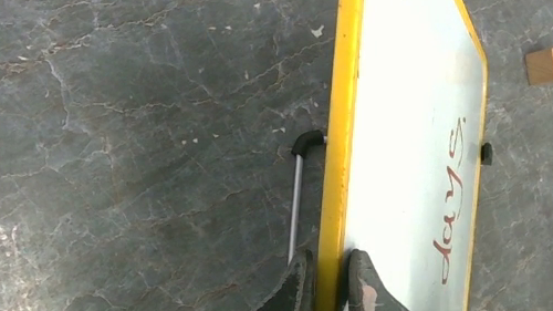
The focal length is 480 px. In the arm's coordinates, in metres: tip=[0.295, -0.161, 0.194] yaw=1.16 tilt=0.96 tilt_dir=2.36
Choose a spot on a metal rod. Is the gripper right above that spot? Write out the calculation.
Metal rod: pixel (300, 161)
Going straight down, the gripper lands at: (206, 227)
Error right in the image ~ 0.066 m
Error up in the image ~ 0.045 m
Image right, in the arm's axes = (cos(yaw), sin(yaw)) = (cos(1.16), sin(1.16)) = (0.399, 0.917)
Image up, in the arm's axes = (-sin(yaw), cos(yaw)) = (-0.917, 0.399)
Move = error right * image right + error up * image up = 0.066 * (0.399, 0.917) + 0.045 * (-0.917, 0.399) = (-0.015, 0.078) m
Goal = tip + move = (0.295, -0.161) + (-0.015, 0.078) = (0.280, -0.083) m
Distance to move = sqrt((-0.015)**2 + 0.078**2) = 0.079 m
Lined up (within 0.02 m)? 0.079 >= 0.02, so no
